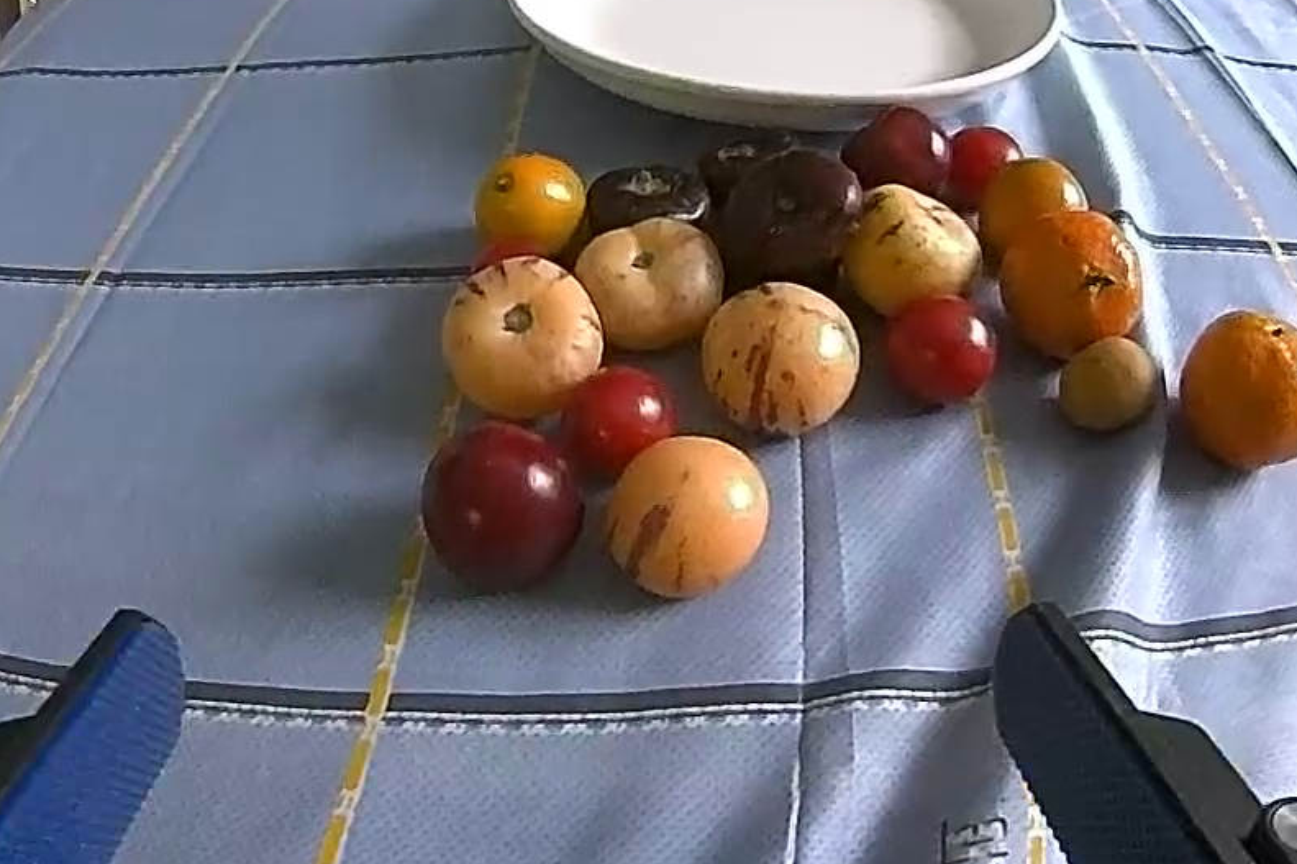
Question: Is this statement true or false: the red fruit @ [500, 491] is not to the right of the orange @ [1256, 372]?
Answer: true

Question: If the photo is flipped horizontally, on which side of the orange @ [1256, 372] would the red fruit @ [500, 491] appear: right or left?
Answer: right

